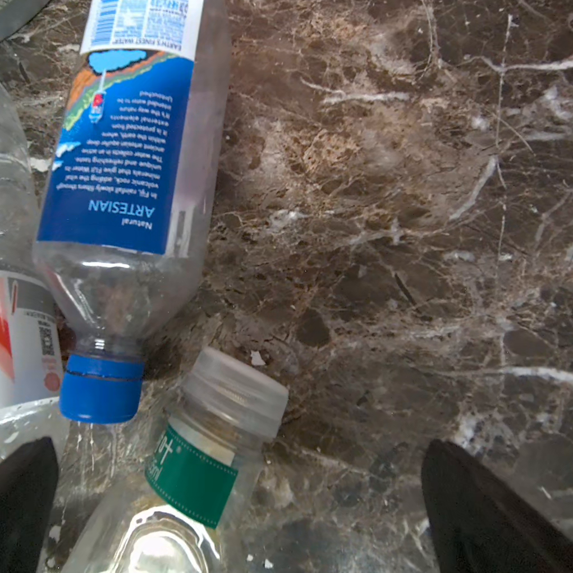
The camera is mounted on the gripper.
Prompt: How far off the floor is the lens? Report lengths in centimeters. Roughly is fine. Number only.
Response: 19

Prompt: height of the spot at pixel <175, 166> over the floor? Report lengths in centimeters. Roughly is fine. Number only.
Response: 6

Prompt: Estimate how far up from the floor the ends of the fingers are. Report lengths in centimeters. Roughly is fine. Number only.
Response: 9

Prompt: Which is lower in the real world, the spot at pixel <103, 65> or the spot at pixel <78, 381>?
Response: spot at pixel <78, 381>

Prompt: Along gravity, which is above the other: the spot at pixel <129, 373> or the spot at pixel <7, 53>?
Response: spot at pixel <129, 373>

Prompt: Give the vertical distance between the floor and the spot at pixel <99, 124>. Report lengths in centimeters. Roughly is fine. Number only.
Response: 7

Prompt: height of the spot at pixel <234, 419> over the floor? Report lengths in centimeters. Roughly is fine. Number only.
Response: 5

